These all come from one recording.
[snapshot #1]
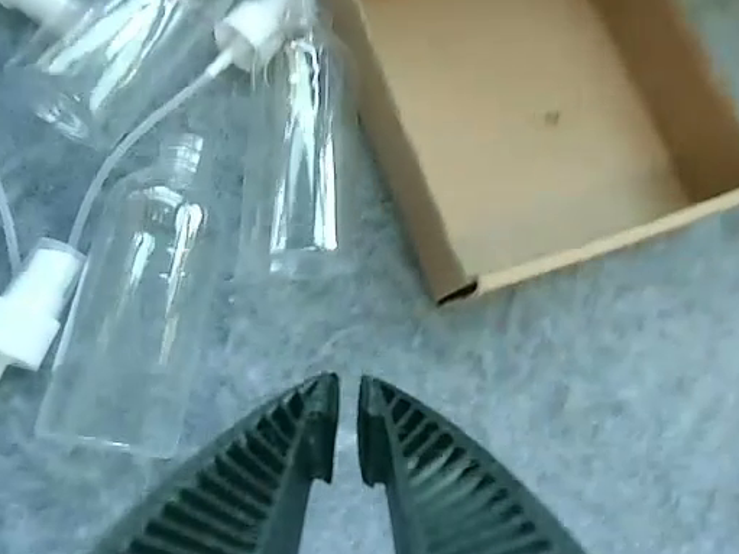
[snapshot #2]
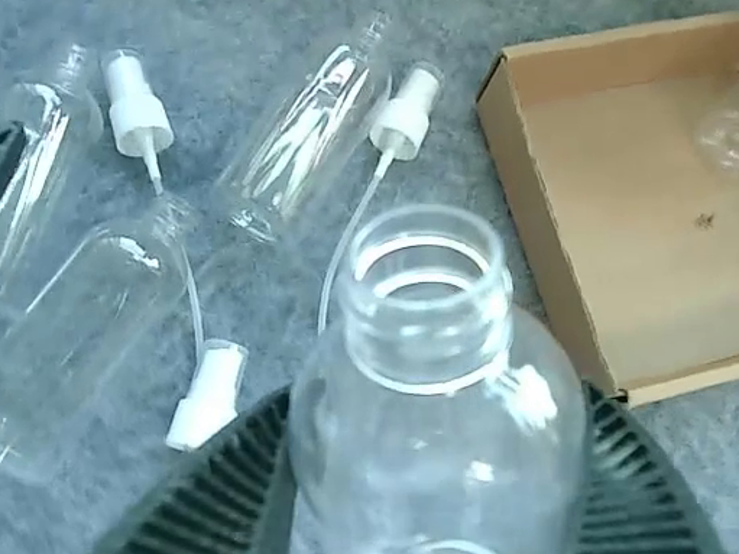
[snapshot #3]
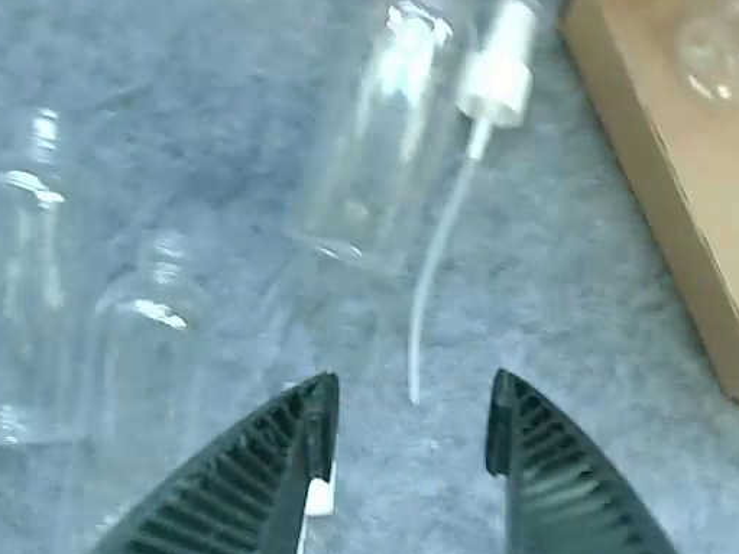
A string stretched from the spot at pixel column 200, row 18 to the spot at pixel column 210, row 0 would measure 0.8 cm.
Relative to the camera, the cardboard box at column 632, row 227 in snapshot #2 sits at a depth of 29.7 cm.
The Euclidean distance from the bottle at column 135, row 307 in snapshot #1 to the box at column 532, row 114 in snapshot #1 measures 19.3 cm.
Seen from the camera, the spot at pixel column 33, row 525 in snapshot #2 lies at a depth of 23.6 cm.
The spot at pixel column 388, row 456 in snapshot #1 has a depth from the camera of 10.7 cm.
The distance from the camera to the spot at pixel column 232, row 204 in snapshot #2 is 28.2 cm.
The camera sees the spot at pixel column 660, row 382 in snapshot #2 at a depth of 23.6 cm.
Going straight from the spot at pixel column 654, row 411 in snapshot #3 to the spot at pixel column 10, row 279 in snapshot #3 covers 23.8 cm.
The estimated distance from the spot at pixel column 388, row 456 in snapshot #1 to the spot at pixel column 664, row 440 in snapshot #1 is 21.2 cm.
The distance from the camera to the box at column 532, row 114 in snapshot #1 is 30.2 cm.
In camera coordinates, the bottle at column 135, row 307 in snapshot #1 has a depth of 23.7 cm.
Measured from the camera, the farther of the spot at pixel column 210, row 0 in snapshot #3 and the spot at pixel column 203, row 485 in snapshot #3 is the spot at pixel column 210, row 0 in snapshot #3.
